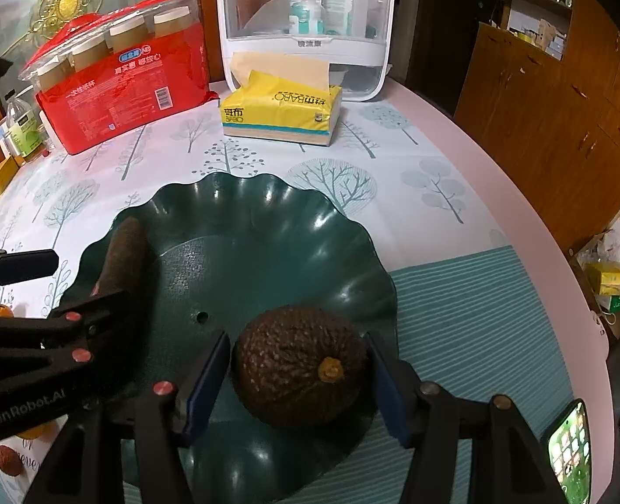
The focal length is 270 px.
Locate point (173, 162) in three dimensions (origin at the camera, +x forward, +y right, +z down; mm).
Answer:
(272, -158, -108)

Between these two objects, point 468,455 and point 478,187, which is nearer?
point 468,455

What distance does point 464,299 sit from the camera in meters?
0.18

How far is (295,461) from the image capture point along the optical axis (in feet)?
0.33

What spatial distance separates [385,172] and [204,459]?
0.956 ft

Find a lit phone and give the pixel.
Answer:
[570,450]

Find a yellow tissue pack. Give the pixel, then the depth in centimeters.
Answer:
(281,109), 26.2 centimeters

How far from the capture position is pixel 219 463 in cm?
10.3

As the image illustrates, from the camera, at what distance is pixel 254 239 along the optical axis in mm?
199

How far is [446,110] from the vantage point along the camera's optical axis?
1.99m

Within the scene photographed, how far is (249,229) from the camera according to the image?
203 millimetres

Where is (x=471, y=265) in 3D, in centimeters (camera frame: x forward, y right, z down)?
(20.3, 14.2, 1.0)

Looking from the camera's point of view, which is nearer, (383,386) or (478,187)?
(383,386)

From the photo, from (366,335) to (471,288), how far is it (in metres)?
0.14

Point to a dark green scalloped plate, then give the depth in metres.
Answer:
(277, 227), 0.202 metres

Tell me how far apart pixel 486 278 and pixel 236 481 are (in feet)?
0.77

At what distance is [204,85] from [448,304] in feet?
1.51

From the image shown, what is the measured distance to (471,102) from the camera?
4.701 ft

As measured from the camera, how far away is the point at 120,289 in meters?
0.14

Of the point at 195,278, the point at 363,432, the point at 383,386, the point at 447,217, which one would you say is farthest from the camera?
the point at 447,217
